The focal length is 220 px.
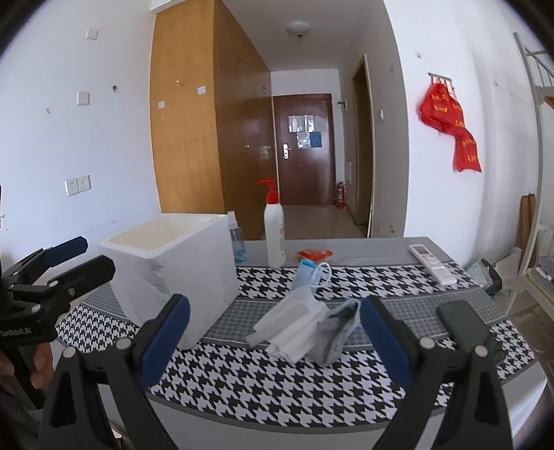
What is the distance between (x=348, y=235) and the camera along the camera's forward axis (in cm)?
259.6

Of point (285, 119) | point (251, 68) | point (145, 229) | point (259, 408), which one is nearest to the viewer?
point (259, 408)

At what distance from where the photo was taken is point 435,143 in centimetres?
110.2

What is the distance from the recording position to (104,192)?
106.3cm

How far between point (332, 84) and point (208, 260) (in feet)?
13.298

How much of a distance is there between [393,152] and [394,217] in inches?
19.30

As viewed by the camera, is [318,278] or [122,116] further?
[122,116]

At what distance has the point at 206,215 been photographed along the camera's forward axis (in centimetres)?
37.8

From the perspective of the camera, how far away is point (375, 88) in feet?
5.161

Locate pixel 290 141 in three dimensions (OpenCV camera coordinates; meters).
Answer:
(0.241, -1.475, 3.722)

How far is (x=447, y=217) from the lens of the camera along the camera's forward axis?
4.060 ft

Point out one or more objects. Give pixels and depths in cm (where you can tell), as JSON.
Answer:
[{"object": "pump bottle", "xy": [274, 234], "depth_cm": 47.9}, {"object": "phone", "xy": [464, 325]}, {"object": "worktop", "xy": [274, 379], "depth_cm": 23.0}, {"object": "open white foam box", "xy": [173, 267], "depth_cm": 25.0}, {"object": "face mask", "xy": [312, 272], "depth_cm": 33.4}, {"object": "remote", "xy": [432, 264], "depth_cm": 40.9}]

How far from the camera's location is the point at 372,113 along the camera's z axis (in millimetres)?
1825

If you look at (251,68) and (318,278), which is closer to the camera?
(318,278)

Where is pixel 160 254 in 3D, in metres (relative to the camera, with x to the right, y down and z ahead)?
(-0.135, 0.033, 0.231)

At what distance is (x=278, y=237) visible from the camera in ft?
1.583

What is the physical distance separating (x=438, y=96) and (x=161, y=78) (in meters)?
1.977

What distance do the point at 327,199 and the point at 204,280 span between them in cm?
383.3
